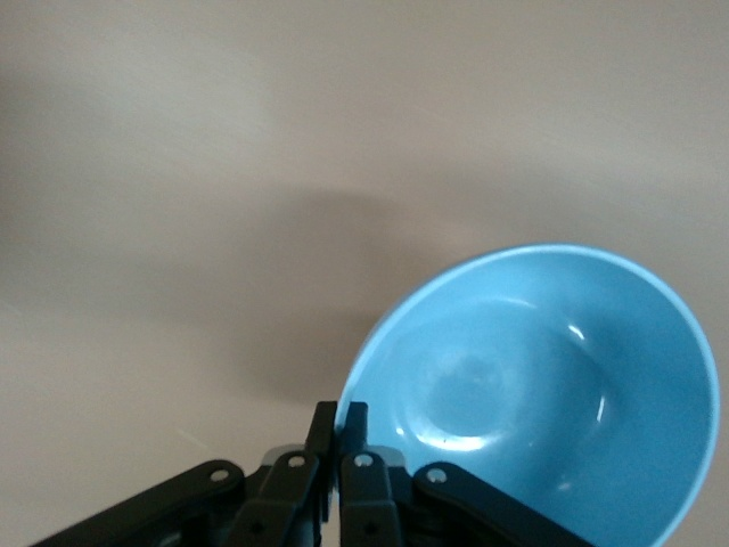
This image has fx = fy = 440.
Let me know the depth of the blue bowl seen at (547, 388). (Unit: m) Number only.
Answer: 0.196
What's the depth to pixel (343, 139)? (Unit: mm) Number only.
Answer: 237
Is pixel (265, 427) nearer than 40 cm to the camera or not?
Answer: Yep.
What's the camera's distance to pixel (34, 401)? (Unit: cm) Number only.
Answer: 27.4
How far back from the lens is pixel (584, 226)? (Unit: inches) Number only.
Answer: 10.0
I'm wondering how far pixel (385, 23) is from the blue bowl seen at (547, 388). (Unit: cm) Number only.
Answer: 19.3
